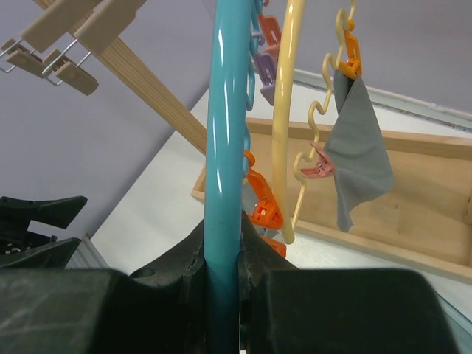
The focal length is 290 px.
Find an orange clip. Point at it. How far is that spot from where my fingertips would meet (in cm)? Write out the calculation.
Where the fingertips would meet: pixel (227, 216), depth ≈ 14.9 cm
Orange clip: pixel (351, 69), depth ≈ 32.3 cm
Forward = object depth - fingertip depth = 32.3 - 14.9 = 17.4 cm
Right of the fingertips ≈ 13.2 cm
Down from the fingertips ≈ -14.2 cm
Distance = √(forward² + right² + down²) = √(17.4² + 13.2² + (-14.2)²) = 26.1 cm
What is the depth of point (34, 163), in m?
0.693
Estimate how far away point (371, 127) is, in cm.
37.2
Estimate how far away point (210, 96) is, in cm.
9.0
